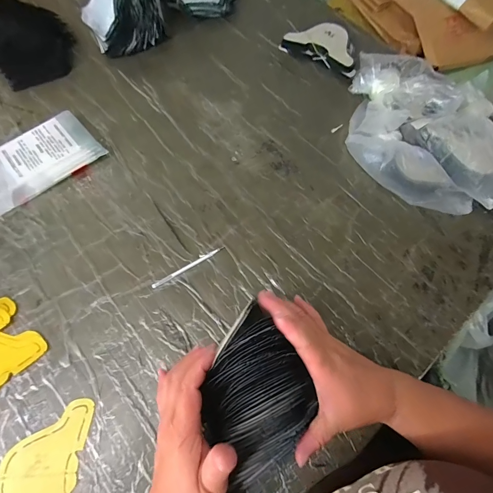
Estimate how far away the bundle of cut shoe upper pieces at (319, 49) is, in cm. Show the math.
Edges: (281, 41), (355, 71)
Physical span parallel to the image plane ≈ 15.2 cm
Span in the image = √((355 − 281)² + (71 − 41)²) = 80 px
Focal length ≈ 310 px
Depth = focal length × physical span / span in the image = 310 × 15.2 / 80 = 58.9 cm
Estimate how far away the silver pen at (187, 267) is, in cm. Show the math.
Edges: (152, 288), (223, 247)
Physical span parallel to the image plane ≈ 11.6 cm
Span in the image = √((223 − 152)² + (288 − 247)²) = 82 px
Depth = focal length × physical span / span in the image = 310 × 11.6 / 82 = 43.9 cm
